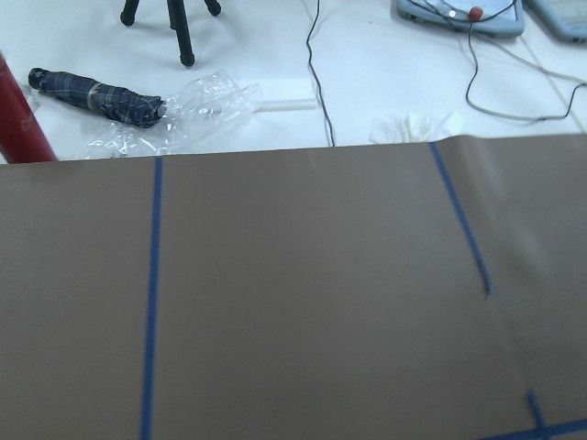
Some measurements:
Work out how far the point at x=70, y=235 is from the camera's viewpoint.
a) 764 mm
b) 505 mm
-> b
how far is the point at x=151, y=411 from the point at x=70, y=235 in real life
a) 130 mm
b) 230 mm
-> b
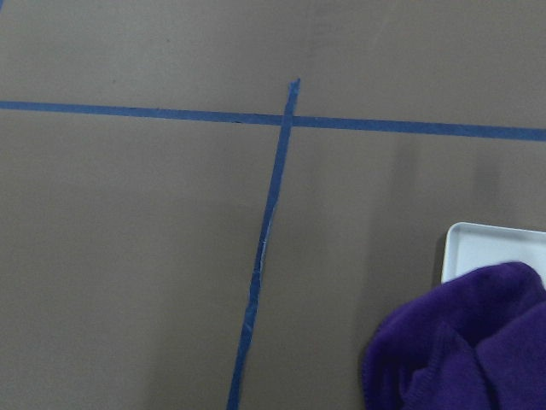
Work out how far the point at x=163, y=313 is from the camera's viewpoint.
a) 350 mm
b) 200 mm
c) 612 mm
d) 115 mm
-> a
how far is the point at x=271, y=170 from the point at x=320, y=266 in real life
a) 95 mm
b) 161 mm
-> a
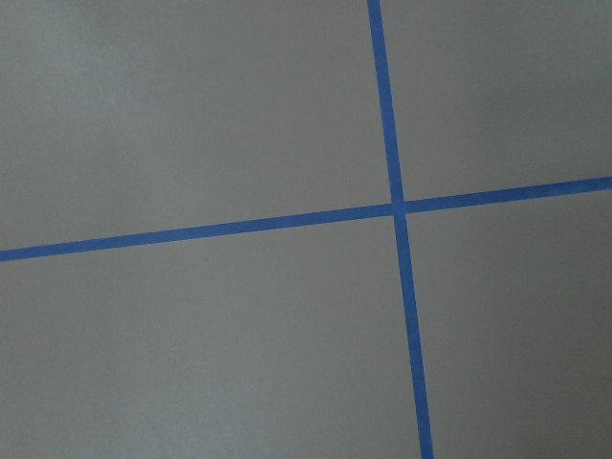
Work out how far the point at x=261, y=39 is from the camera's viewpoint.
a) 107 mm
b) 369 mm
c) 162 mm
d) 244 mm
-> b
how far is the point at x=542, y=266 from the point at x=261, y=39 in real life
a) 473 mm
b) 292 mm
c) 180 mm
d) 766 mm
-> b
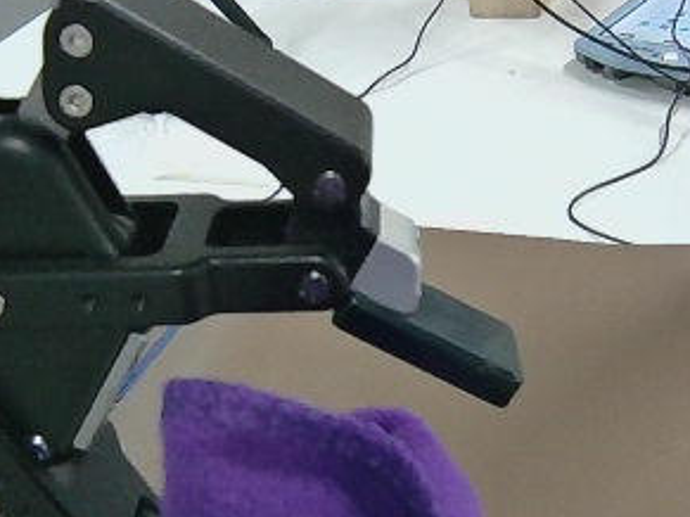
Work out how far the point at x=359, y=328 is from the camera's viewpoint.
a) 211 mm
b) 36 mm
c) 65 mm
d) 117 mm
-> a
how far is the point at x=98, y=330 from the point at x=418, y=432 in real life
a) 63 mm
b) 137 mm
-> a
